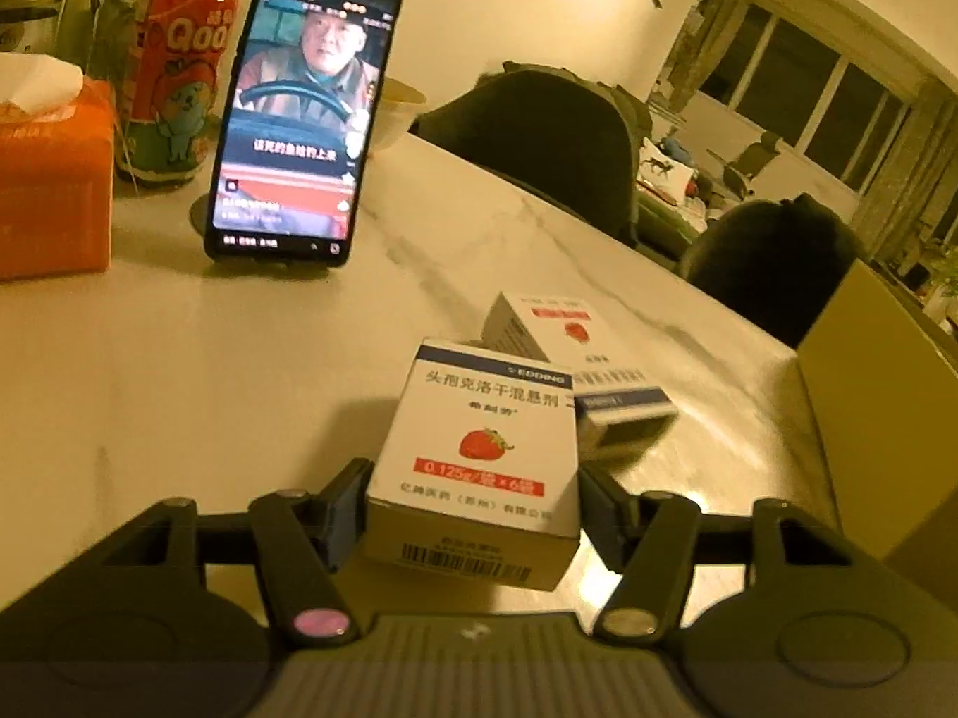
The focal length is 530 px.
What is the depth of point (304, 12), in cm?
19.2
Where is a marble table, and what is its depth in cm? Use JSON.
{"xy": [119, 392], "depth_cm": 14.7}
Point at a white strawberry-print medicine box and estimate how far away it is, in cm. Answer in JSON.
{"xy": [483, 447], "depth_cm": 13.8}
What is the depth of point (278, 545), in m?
0.076
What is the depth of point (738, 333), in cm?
40.5
